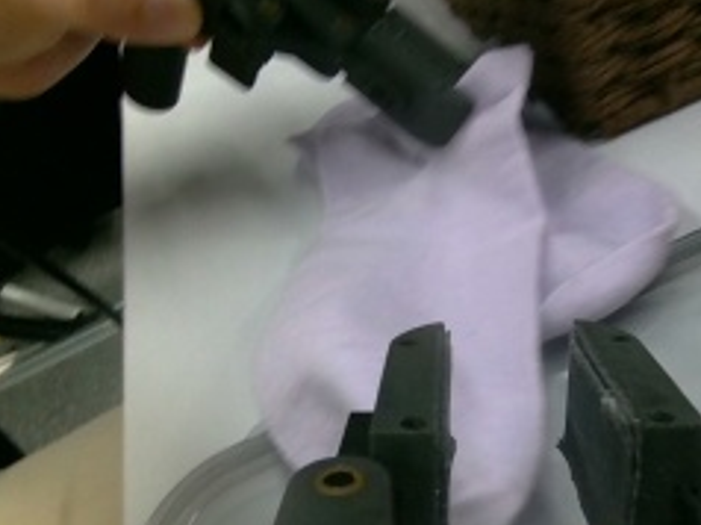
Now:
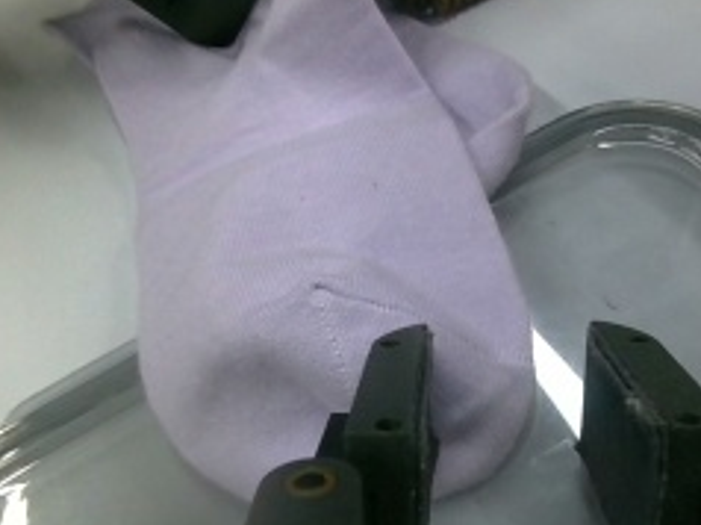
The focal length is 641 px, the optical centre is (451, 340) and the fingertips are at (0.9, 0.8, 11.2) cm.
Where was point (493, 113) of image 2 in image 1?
[643, 228]
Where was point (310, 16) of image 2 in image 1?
[479, 150]
